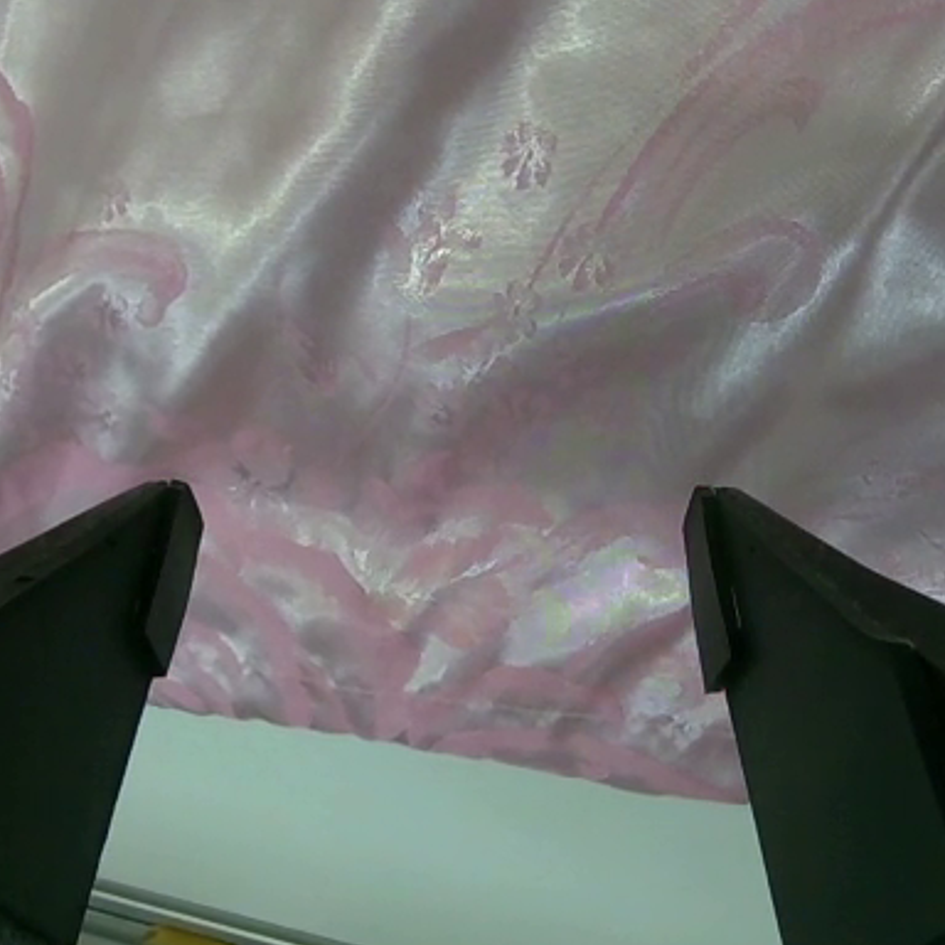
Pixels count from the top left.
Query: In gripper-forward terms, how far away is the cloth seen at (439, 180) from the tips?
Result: ~97 mm
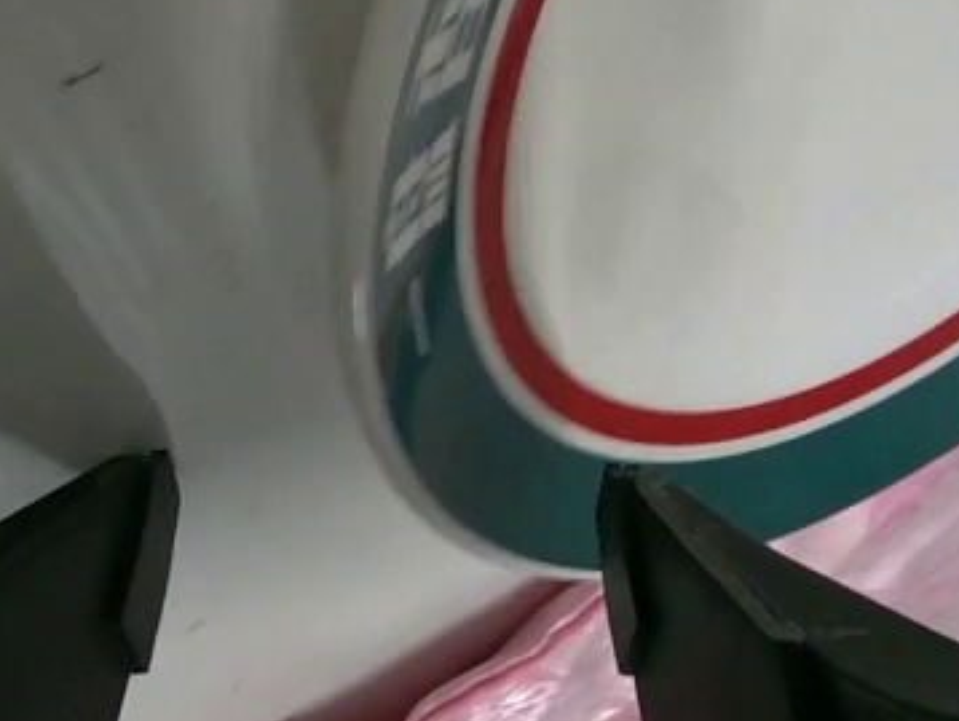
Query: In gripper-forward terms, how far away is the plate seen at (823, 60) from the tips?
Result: ~47 mm
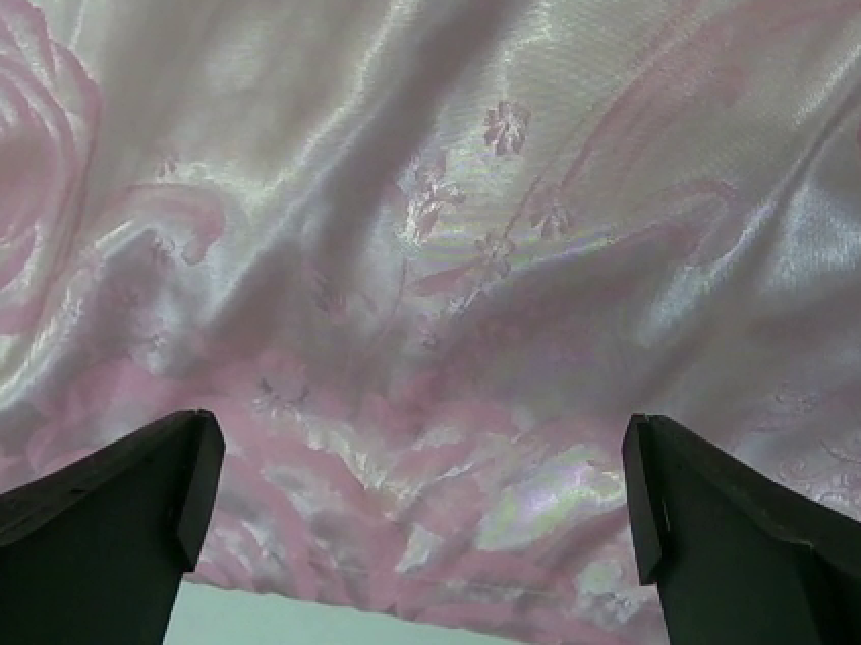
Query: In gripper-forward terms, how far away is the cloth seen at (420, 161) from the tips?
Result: ~102 mm
